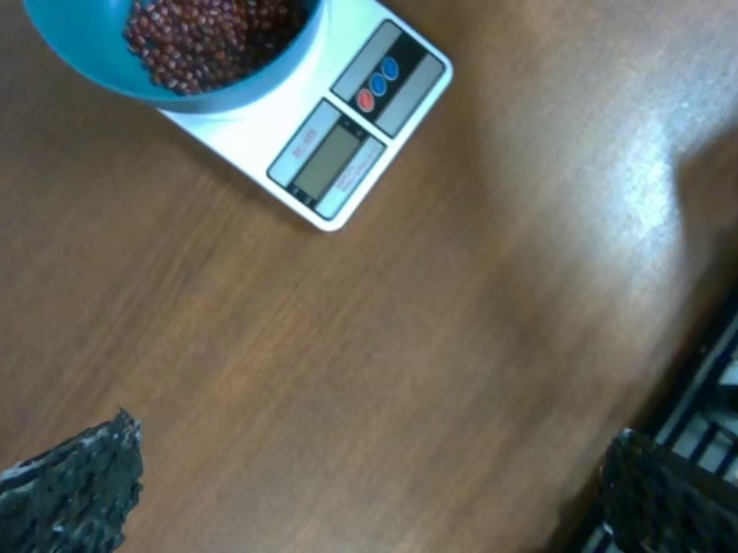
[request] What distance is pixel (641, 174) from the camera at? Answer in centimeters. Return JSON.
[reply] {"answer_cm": 36.7}
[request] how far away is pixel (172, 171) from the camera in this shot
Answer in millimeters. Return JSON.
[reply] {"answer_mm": 361}
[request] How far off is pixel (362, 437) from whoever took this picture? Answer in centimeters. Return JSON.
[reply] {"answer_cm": 34.8}
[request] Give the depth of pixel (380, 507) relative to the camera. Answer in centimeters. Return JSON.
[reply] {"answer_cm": 34.4}
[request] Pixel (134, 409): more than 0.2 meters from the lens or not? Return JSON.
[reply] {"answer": true}
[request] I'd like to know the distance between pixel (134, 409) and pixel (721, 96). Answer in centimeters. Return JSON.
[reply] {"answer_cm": 49.1}
